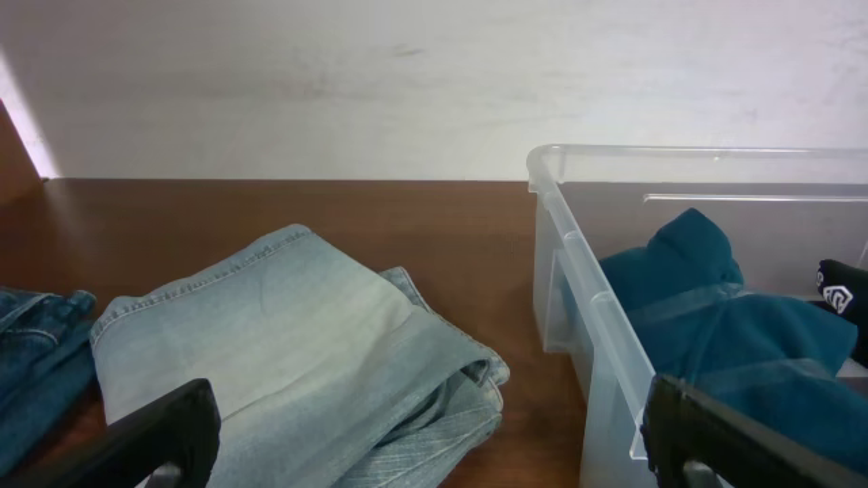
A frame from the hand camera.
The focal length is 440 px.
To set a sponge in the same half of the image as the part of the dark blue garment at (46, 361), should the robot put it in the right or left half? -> left
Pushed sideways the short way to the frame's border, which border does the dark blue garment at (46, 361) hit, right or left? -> left
